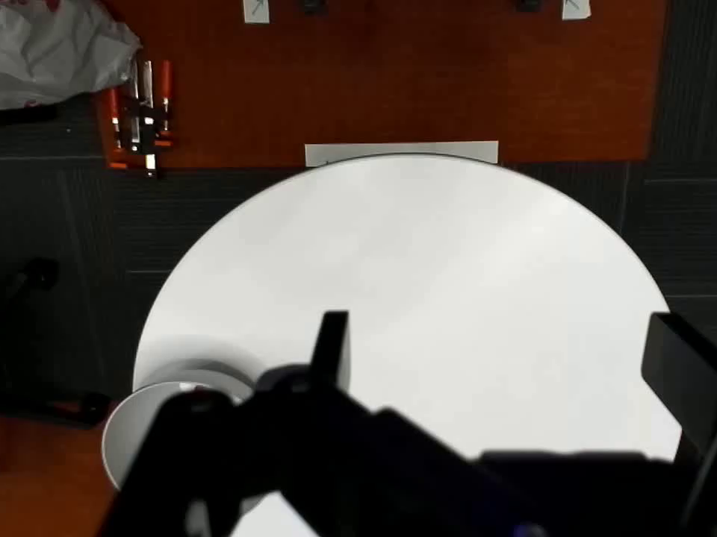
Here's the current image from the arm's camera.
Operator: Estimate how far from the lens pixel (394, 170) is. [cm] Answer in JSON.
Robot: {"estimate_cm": 51.6}
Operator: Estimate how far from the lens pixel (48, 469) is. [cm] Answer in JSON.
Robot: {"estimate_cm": 155.9}
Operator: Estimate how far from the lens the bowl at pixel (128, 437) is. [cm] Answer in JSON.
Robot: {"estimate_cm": 58.2}
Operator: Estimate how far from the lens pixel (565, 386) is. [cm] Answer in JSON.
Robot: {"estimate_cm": 58.1}
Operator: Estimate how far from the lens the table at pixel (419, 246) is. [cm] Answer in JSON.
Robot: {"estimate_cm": 54.0}
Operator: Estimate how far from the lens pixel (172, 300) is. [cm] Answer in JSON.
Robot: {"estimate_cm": 56.9}
